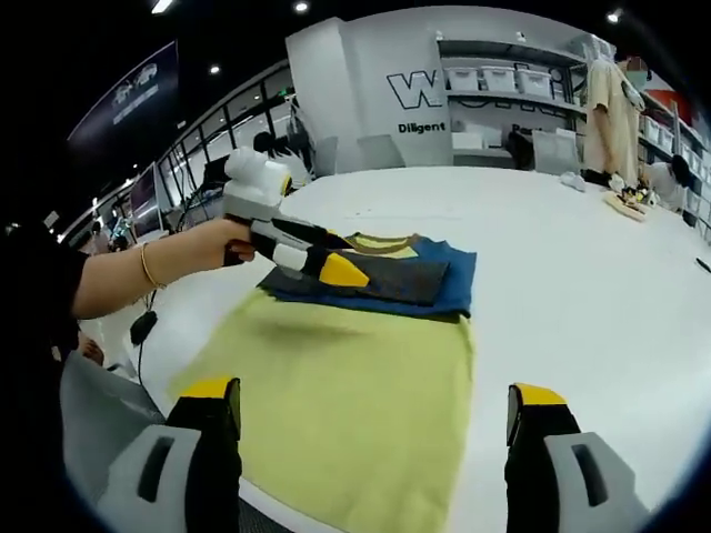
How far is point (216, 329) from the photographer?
319 millimetres

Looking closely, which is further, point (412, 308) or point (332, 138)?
point (332, 138)

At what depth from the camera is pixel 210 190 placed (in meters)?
2.220

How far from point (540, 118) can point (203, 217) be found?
3928 mm

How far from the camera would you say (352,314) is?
300 mm

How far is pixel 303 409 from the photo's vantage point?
0.200 metres

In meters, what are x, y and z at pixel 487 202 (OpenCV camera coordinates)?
(0.307, -0.197, 0.531)

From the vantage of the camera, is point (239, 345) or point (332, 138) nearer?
point (239, 345)

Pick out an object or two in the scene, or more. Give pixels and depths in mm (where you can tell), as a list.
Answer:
- template [406,283]: 320 mm
- person [618,94]

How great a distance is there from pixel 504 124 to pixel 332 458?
2.847m

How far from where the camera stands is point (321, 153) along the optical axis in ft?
6.633

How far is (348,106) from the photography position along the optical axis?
6.502ft

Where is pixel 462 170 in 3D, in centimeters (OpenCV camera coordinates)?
(39.4, -45.4, 85.5)

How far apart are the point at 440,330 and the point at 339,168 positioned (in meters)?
1.868

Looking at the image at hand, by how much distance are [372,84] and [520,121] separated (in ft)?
5.502

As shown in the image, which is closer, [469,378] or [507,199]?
[469,378]

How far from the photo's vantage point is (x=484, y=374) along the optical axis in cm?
19.5

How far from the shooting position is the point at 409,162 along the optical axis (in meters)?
2.432
